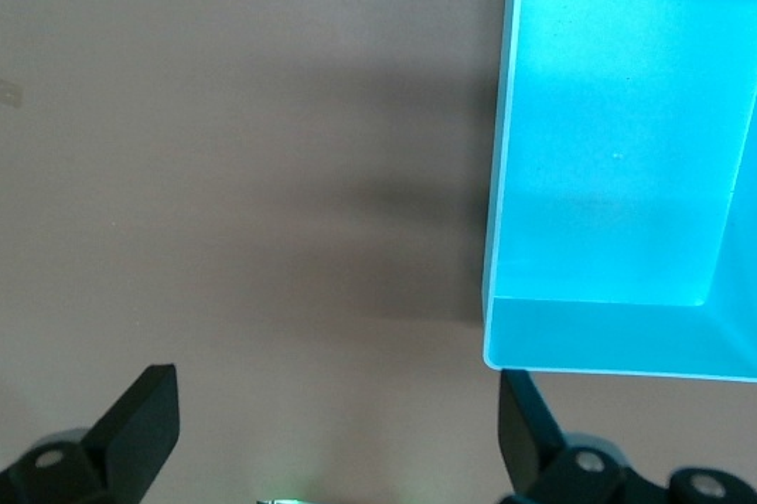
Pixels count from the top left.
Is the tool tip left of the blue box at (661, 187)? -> yep
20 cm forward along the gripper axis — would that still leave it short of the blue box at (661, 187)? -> yep
